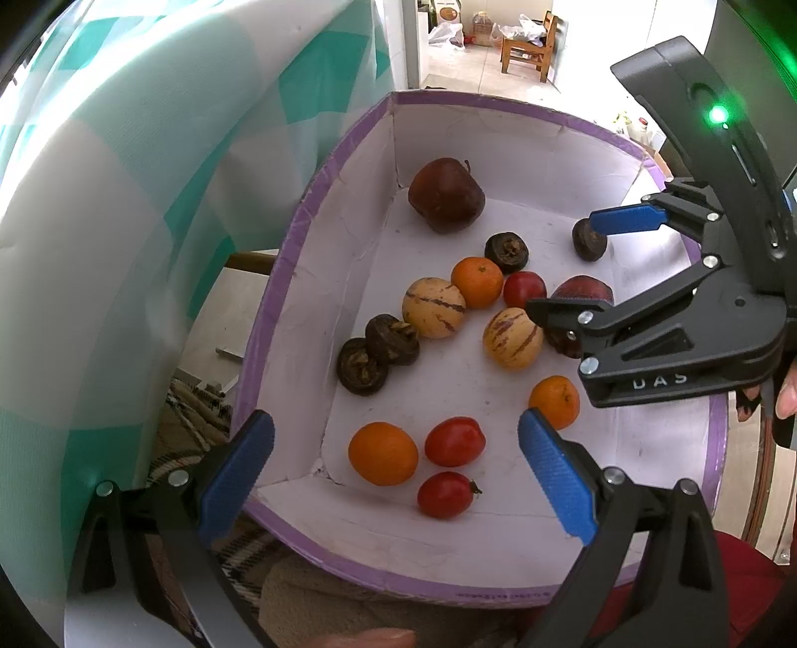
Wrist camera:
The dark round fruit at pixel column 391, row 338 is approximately 4 cm in width.
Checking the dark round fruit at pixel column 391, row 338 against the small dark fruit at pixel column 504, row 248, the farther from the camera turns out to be the small dark fruit.
